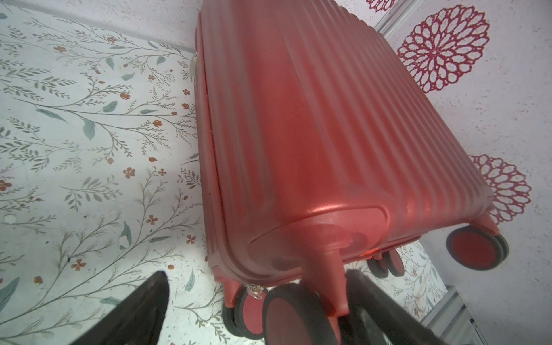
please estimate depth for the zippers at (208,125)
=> approximately 0.219 m
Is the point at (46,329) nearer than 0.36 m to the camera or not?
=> yes
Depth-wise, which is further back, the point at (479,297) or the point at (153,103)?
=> the point at (479,297)
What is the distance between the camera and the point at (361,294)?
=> approximately 0.085 m
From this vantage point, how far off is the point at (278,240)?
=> approximately 0.120 m
